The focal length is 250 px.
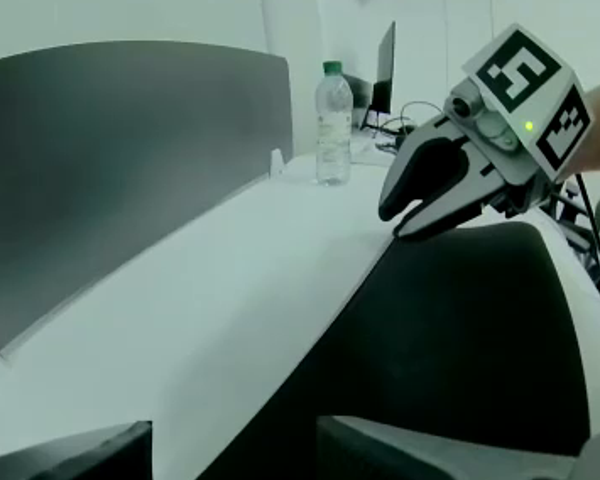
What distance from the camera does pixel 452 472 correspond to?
0.124ft

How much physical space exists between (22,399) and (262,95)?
1.936ft

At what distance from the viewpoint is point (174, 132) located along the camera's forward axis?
314mm

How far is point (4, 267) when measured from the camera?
5.27 inches

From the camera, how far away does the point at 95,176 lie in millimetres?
219

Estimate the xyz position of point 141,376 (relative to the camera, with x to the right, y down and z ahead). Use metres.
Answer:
(-0.114, 0.097, 0.144)

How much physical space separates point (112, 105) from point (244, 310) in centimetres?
25.9

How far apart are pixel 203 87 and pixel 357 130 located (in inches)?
42.42

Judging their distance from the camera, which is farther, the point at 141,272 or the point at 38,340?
the point at 141,272

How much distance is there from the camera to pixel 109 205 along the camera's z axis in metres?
0.240

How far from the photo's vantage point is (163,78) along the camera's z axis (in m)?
0.278

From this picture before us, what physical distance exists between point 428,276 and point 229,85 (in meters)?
0.402

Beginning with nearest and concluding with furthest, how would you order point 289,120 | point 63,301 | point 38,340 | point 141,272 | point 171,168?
point 38,340 → point 63,301 → point 141,272 → point 171,168 → point 289,120

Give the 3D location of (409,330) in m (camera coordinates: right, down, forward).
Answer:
(0.090, 0.068, 0.194)

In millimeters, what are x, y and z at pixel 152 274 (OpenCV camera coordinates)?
(-167, 35, 259)

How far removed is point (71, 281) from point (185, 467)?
23.1 centimetres

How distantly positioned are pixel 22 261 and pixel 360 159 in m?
0.722

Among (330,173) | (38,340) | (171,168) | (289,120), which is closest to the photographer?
(38,340)

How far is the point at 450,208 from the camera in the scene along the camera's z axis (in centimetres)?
21.5

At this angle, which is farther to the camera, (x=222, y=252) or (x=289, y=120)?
(x=289, y=120)

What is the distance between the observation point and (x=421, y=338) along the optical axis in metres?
0.186

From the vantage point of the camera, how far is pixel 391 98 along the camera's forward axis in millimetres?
1026
